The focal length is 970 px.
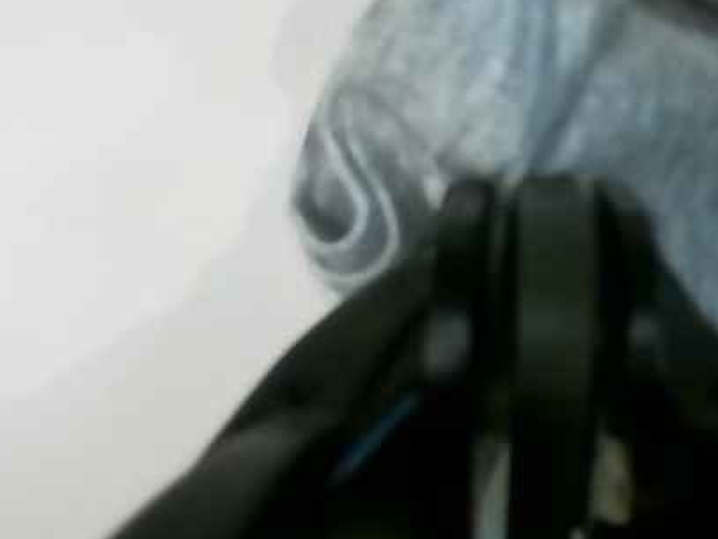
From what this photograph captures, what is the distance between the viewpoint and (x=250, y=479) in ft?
0.255

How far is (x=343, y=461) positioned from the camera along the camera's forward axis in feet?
0.273

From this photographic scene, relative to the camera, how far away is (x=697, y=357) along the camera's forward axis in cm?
8.7

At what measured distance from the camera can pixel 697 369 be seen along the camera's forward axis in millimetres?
86

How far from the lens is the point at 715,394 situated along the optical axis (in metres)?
0.083
